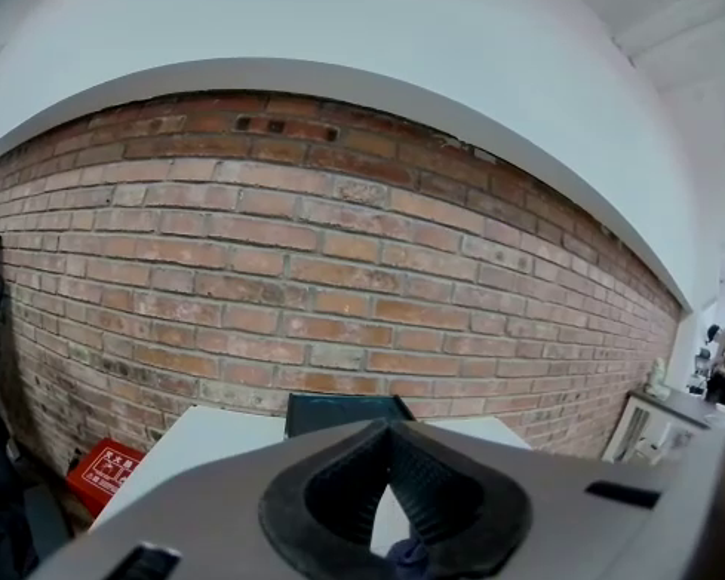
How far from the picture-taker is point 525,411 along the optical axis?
21.70 inches

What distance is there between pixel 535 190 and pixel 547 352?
49.7cm

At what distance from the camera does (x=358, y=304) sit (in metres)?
0.467

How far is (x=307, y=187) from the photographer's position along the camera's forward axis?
17.41 inches

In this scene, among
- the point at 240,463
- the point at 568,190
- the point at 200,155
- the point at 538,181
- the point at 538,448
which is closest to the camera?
the point at 240,463

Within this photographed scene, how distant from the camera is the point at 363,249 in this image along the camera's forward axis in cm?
46.3

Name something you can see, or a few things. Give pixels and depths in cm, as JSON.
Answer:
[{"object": "brick wall", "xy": [329, 273], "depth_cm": 45.6}]

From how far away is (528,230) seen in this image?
512mm

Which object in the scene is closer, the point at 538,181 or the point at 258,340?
the point at 258,340

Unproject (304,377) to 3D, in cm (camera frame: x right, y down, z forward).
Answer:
(-12.9, 18.8, 46.2)

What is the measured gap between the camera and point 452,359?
50.2 centimetres

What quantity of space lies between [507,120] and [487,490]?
0.553 m

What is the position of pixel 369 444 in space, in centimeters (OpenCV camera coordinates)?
(0.2, 6.6, 8.4)

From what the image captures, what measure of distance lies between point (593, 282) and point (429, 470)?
0.950 m

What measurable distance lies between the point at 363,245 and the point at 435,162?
26.1 cm

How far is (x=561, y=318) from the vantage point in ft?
1.798

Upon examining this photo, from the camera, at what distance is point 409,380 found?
0.491 metres

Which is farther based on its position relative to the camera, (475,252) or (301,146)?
(475,252)
